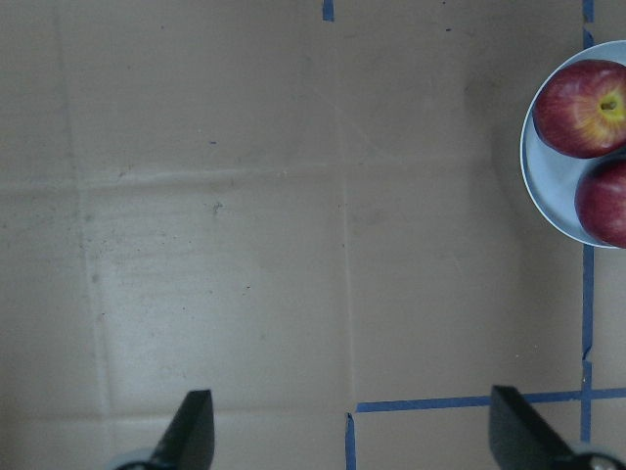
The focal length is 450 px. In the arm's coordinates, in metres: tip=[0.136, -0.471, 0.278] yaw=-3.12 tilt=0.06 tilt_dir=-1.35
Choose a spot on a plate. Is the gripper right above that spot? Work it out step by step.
Plate: at (551, 173)
Going straight down, the gripper lands at: (332, 280)
Offset right in the picture: about 0.202 m
Offset up in the picture: about 0.098 m
Picture right, in the arm's axes = (cos(yaw), sin(yaw)) = (cos(-3.12), sin(-3.12)) = (-1.000, -0.022)
Picture up, in the arm's axes = (-sin(yaw), cos(yaw)) = (0.022, -1.000)
Move = offset right * picture right + offset up * picture up = 0.202 * (-1.000, -0.022) + 0.098 * (0.022, -1.000) = (-0.200, -0.102) m
Goal = tip + move = (0.136, -0.471) + (-0.200, -0.102) = (-0.064, -0.573) m
Distance to move = sqrt((-0.200)^2 + (-0.102)^2) = 0.225 m
Lined up (within 0.02 m)? 0.225 >= 0.02, so no
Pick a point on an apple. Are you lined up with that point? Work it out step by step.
Apple: at (579, 110)
Going straight down, the gripper lands at: (332, 280)
Offset right in the picture: about 0.192 m
Offset up in the picture: about 0.141 m
Picture right, in the arm's axes = (cos(yaw), sin(yaw)) = (cos(-3.12), sin(-3.12)) = (-1.000, -0.022)
Picture up, in the arm's axes = (-sin(yaw), cos(yaw)) = (0.022, -1.000)
Move = offset right * picture right + offset up * picture up = 0.192 * (-1.000, -0.022) + 0.141 * (0.022, -1.000) = (-0.189, -0.145) m
Goal = tip + move = (0.136, -0.471) + (-0.189, -0.145) = (-0.053, -0.616) m
Distance to move = sqrt((-0.189)^2 + (-0.145)^2) = 0.238 m
Lined up (within 0.02 m)? 0.238 >= 0.02, so no
